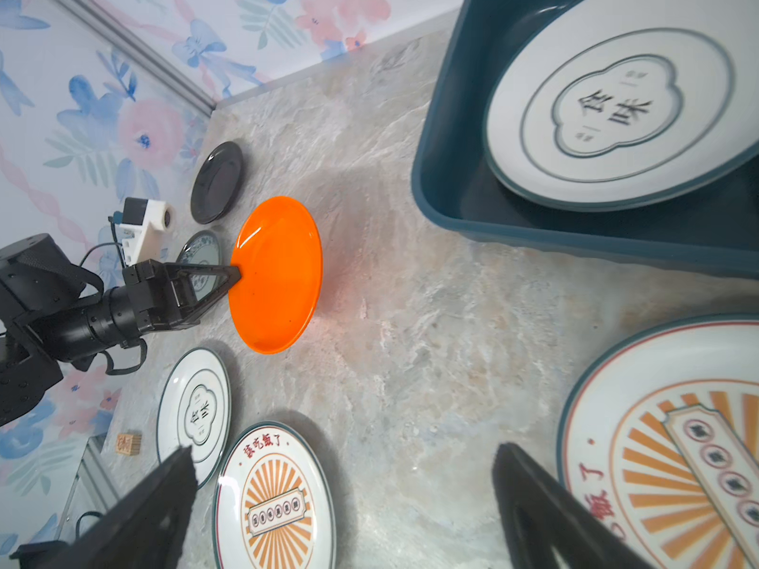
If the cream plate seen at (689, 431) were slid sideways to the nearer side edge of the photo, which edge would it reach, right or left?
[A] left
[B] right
[B]
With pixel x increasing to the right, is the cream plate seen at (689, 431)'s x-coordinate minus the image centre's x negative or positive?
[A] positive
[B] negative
[A]
